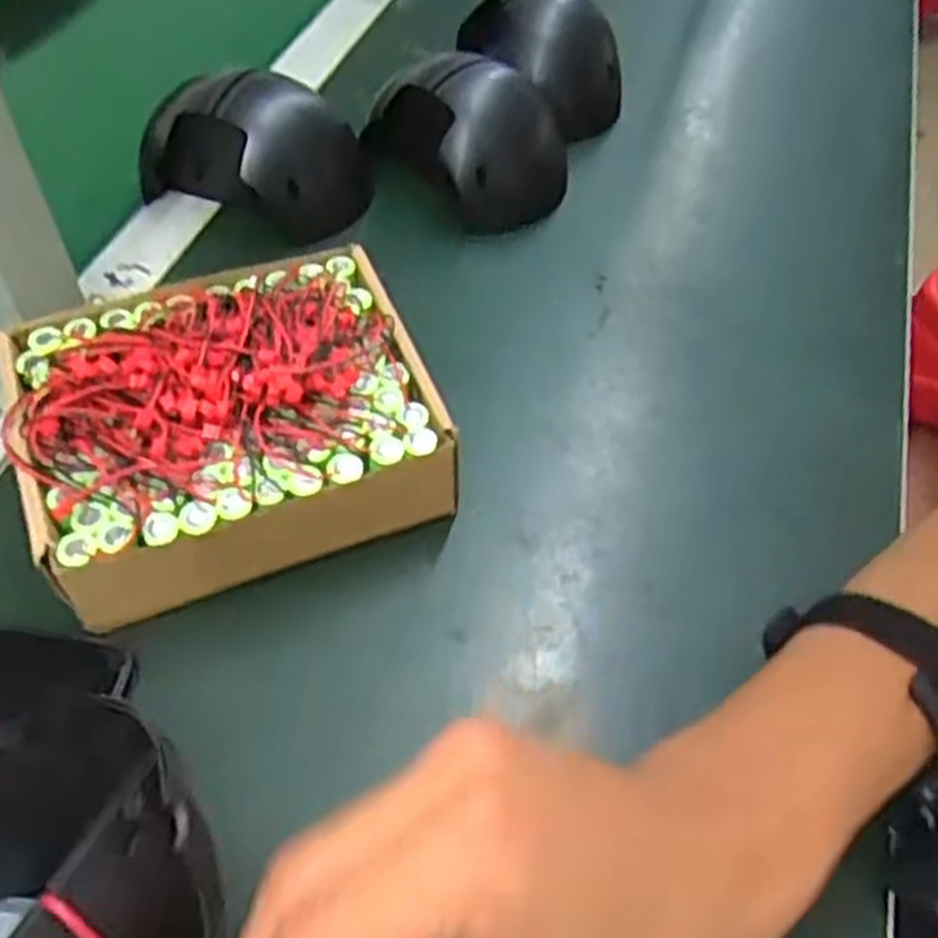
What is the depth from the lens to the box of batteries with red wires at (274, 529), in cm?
40.8
